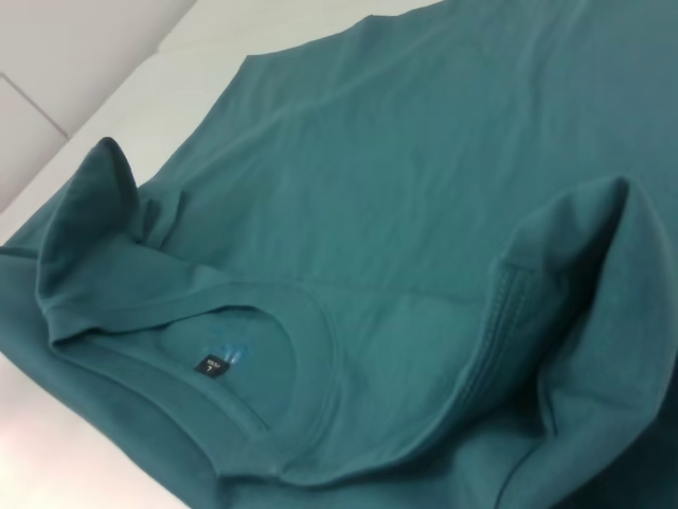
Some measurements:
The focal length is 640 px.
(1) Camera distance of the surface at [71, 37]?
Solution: I'd say 93.0 cm.
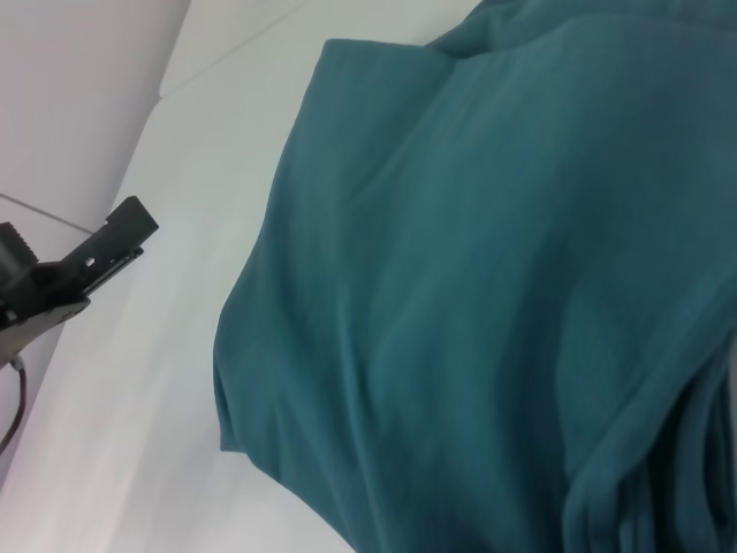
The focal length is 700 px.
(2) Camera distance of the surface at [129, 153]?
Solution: I'd say 87.7 cm.
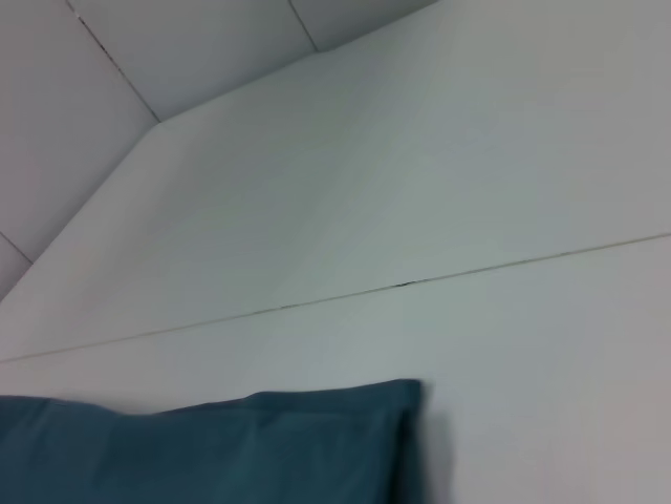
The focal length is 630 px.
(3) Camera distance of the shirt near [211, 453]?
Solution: I'd say 43.1 cm.
